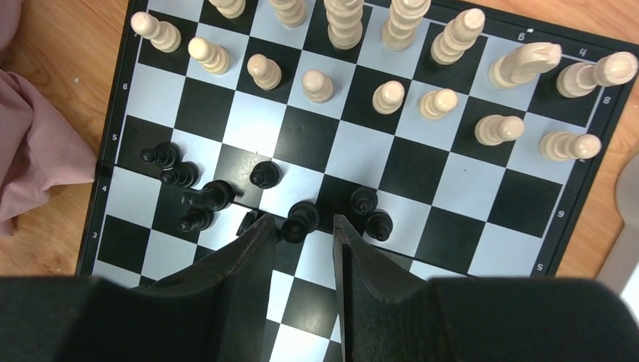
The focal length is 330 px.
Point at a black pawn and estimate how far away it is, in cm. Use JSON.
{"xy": [264, 173], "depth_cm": 17.1}
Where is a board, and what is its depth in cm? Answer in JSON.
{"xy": [482, 203], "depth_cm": 18.0}
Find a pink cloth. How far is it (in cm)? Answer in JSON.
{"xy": [47, 157], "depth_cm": 18.7}
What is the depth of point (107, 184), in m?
0.20
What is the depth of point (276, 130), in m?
0.19
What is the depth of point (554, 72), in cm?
16.9
